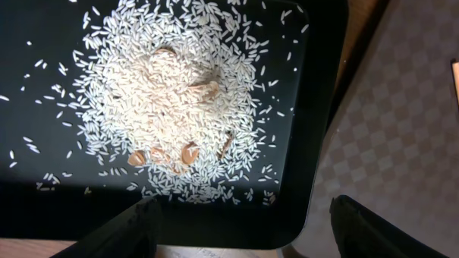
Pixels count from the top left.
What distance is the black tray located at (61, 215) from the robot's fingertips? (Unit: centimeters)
16.3 cm
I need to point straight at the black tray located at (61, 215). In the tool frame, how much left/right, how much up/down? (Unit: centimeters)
left by 13.4 cm; down by 6.9 cm
